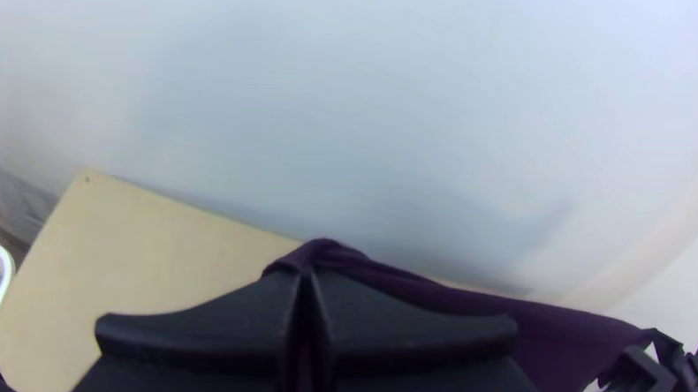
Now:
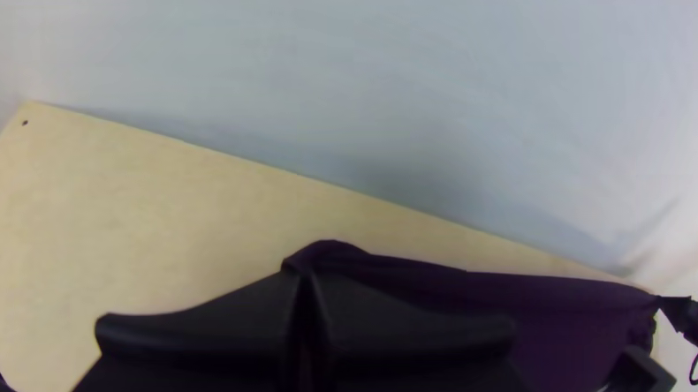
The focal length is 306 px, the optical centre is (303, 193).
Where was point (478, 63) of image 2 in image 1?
[288, 171]
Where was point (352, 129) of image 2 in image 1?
[242, 197]
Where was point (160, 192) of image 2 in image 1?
[160, 220]
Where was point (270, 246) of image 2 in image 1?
[204, 245]
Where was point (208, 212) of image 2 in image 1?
[180, 230]
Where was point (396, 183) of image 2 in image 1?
[268, 222]
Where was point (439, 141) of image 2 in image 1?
[282, 203]
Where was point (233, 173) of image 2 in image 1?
[191, 214]
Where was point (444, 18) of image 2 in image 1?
[269, 156]
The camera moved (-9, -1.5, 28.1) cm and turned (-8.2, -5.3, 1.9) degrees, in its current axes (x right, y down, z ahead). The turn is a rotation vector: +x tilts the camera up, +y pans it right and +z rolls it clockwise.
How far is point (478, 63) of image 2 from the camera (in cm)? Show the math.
Match in image 1: (288, 171)
Lens distortion: too large to triangulate
Depth ≈ 15.1 cm
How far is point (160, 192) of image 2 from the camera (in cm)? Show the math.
Match in image 1: (160, 220)
Lens distortion: too large to triangulate
Depth ≈ 19.4 cm
